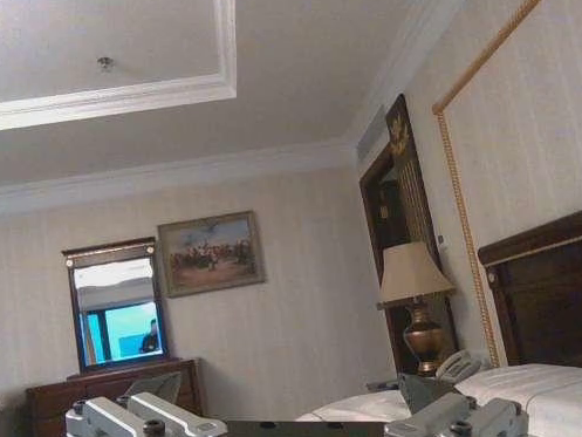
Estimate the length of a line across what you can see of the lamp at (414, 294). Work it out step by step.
Actual span ≈ 57.3 cm
Edges: (409, 346), (421, 242)
Span in pixels = √((421 - 409)² + (346 - 242)²) = 105 px
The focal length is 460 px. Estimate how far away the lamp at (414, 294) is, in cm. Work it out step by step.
Depth = focal length × actual span / span in pixels = 460 × 57.3 / 105 = 251.0 cm
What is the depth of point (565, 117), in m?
1.54
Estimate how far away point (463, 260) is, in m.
2.37
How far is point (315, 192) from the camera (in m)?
3.86
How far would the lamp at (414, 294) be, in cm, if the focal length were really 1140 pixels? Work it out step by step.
Depth = focal length × actual span / span in pixels = 1140 × 57.3 / 105 = 622.1 cm
